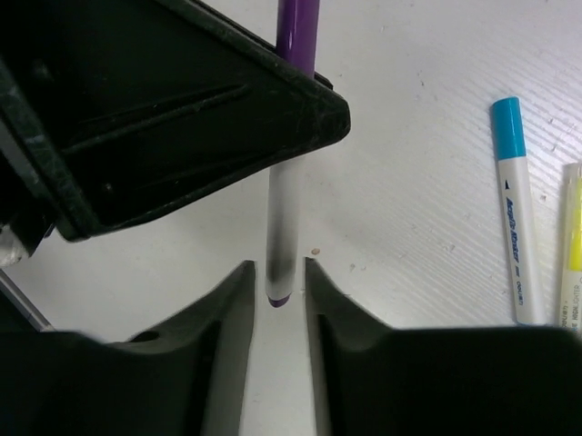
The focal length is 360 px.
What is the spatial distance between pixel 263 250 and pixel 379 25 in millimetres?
152

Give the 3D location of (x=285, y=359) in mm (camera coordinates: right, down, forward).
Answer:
(-5, 92, 239)

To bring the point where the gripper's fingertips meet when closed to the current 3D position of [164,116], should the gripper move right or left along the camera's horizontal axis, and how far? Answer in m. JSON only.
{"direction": "left", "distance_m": 0.028}

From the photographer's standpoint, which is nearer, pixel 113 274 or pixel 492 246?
pixel 492 246

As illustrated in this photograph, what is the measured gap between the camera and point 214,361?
0.244 ft

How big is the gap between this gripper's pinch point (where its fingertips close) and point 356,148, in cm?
9.9

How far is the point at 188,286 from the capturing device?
26.1 cm

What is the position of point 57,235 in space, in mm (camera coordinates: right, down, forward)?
(-200, 13, 303)

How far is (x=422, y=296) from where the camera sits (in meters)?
0.21

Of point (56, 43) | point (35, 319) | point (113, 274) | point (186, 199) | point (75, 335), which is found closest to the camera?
point (75, 335)

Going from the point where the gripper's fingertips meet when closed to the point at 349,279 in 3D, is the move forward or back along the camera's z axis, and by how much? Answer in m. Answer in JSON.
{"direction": "forward", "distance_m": 0.071}

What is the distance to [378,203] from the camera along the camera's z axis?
211mm

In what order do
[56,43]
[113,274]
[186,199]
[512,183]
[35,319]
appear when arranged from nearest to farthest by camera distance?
[56,43], [186,199], [512,183], [113,274], [35,319]

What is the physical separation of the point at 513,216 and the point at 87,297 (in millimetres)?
313

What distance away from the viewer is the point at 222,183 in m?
0.10

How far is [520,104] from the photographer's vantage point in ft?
0.60

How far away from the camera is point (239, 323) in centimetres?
10.5

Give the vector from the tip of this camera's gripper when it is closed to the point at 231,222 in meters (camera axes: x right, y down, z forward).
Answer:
(-0.036, -0.018, 0.096)

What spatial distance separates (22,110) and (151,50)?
3.2 cm

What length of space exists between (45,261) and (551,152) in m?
0.38

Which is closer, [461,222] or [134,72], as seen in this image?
[134,72]

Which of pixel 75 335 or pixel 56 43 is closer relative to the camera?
pixel 75 335

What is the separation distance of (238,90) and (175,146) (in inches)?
0.91

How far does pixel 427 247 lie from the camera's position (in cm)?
20.3

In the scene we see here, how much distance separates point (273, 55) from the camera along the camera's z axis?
9.6 centimetres

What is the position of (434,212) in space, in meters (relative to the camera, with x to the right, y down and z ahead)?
(0.079, -0.005, 0.200)

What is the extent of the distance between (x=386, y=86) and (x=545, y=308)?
146mm
